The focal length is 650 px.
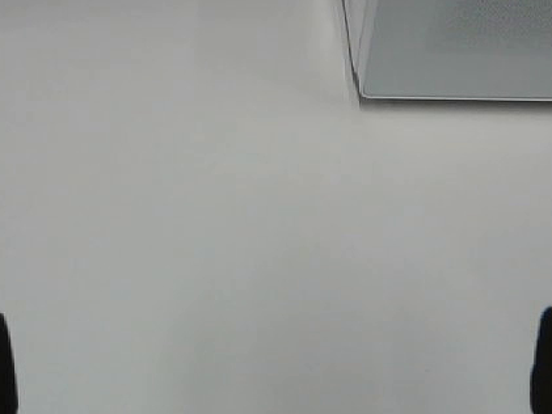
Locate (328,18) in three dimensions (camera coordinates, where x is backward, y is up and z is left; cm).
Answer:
(-60.6, 17.8, -4.9)

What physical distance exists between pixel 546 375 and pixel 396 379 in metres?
0.263

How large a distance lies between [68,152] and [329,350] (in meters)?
0.247

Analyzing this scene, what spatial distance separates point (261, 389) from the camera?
365mm

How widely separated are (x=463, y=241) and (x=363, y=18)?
0.579 ft

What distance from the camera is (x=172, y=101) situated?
20.67 inches

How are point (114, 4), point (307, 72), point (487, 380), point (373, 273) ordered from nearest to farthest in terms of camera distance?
point (487, 380) → point (373, 273) → point (307, 72) → point (114, 4)

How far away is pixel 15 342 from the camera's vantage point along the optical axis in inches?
14.95

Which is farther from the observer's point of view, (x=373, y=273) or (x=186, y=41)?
(x=186, y=41)

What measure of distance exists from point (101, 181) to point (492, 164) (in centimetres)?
28.8

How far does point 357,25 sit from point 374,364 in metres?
0.267

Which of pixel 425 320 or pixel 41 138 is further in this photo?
pixel 41 138

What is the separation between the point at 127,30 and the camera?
0.588 metres

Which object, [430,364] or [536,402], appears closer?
[536,402]

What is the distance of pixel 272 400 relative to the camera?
1.184ft

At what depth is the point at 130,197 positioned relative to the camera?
0.457m

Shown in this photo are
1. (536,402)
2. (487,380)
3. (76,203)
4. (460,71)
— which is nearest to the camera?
(536,402)

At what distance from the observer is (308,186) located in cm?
46.7

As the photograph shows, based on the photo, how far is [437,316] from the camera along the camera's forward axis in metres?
0.399

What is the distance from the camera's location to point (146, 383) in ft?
1.200

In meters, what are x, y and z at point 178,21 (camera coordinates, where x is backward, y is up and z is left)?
(-0.599, 0.173, 0.090)

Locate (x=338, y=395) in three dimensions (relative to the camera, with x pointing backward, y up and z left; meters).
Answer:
(-0.364, -0.105, -0.035)

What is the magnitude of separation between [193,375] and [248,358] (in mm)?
33
